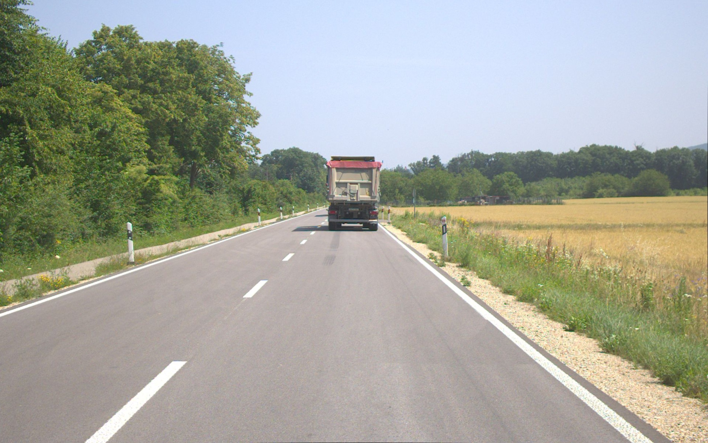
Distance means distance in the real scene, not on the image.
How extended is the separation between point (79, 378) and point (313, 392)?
2.33 metres

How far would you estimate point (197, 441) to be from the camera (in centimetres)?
802

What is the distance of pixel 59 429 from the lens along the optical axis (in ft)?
27.9

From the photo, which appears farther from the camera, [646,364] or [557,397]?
[646,364]

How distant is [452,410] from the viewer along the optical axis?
937cm

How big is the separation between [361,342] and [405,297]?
626 centimetres

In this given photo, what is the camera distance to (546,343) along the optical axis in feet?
46.6

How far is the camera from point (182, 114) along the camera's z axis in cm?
7998

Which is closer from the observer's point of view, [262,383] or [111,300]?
[262,383]

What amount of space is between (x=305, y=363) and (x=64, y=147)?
122 ft

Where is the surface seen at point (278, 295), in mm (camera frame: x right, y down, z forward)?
(-1153, 1233, 19947)

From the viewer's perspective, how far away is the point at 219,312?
17.0 meters

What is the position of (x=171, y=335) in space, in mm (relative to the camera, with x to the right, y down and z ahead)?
(-2057, 1344, 14452)

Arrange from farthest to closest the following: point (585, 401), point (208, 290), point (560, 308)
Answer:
point (208, 290) > point (560, 308) > point (585, 401)

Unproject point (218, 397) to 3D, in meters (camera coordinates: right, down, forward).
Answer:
(-1.04, 1.41, 9.91)

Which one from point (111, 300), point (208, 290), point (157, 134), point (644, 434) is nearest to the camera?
point (644, 434)

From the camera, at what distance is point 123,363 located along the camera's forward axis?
11989 millimetres

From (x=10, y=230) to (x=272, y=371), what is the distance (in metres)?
23.4

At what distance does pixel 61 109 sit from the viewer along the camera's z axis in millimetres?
45131

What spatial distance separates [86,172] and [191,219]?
80.9 ft

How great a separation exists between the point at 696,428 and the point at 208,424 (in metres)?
3.44

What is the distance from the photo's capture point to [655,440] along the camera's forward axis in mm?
8219

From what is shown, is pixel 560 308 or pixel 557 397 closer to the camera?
pixel 557 397
